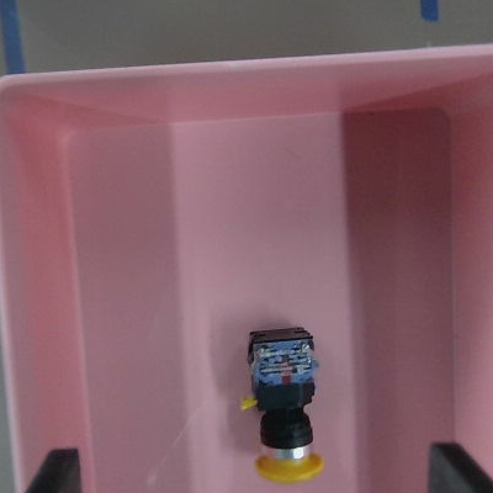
Relative to the pink tray at x=33, y=263, is the camera's pointing error a leftward one?
No.
Would turning the camera right reduce the error in centring the pink tray at x=33, y=263?
No.
